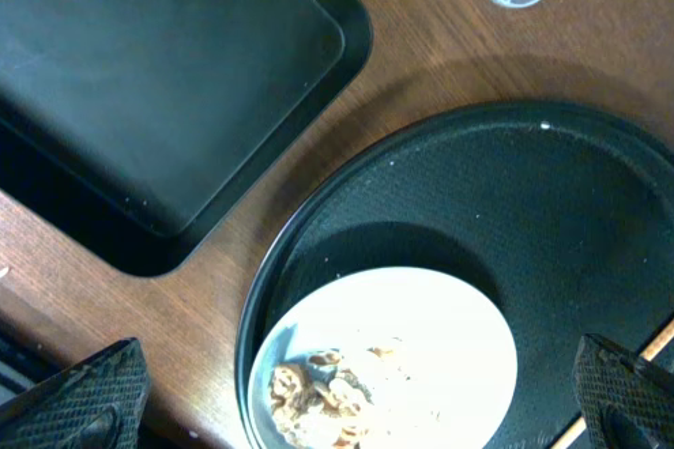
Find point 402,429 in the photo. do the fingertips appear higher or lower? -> In the photo, the fingertips appear higher than point 402,429.
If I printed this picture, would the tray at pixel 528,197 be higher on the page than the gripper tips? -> Yes.
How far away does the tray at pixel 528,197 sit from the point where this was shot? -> The tray at pixel 528,197 has a depth from the camera of 29.9 cm.
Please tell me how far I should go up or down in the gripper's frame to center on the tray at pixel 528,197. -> The up/down move of the end effector in its own frame that lines it up with the tray at pixel 528,197 is 5.5 cm down.
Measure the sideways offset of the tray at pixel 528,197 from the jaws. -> In the left-right direction, the tray at pixel 528,197 is displaced from the claw by 11.2 cm right.
